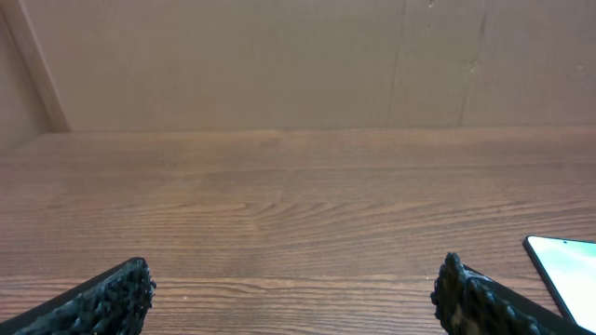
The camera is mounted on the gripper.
From the fingertips, the distance to the phone comes to 34.0 centimeters.
